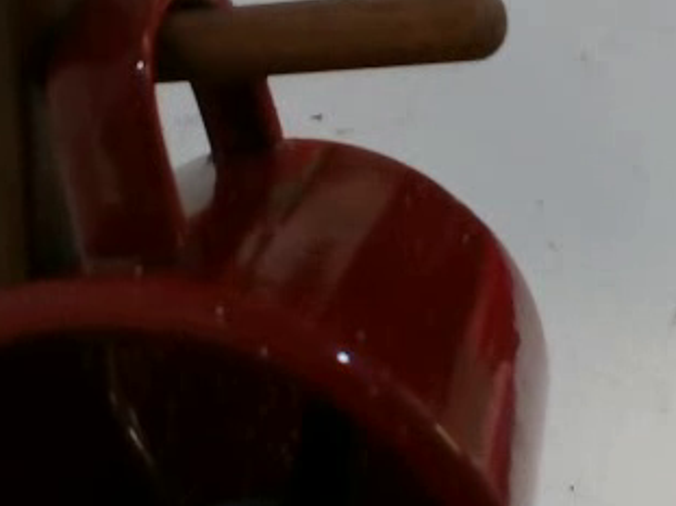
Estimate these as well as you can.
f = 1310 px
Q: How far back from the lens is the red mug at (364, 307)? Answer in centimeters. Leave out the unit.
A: 15.9
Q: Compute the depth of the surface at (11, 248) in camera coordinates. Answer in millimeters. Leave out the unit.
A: 202
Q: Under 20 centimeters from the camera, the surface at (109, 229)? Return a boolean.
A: true
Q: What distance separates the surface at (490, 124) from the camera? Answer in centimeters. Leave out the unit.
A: 53.7
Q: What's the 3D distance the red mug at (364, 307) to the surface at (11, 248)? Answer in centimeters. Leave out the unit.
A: 6.8
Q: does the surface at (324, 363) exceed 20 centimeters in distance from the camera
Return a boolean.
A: false
